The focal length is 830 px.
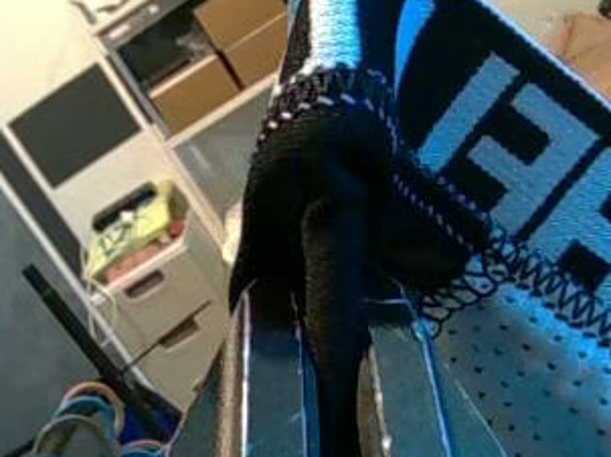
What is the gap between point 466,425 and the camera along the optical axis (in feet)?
0.250

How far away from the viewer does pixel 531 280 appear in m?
0.130

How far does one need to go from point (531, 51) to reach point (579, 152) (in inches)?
0.75

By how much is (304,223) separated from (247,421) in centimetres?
2.3

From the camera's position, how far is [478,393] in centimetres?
12.4

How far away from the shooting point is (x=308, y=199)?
3.46 inches

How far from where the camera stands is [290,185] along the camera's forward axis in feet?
0.290

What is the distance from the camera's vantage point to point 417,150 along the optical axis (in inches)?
4.87

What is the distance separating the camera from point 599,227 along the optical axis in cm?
14.1

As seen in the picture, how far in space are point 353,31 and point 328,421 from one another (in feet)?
0.161

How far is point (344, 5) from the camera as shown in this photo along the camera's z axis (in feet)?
0.353

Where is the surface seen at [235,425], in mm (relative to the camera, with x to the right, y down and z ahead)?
(-6, 17, 75)

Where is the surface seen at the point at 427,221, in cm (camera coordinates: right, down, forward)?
(1.8, -0.1, 12.2)

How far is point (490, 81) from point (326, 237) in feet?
0.202

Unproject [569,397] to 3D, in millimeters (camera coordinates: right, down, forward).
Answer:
(40, 26, 129)

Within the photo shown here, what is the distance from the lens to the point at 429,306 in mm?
122
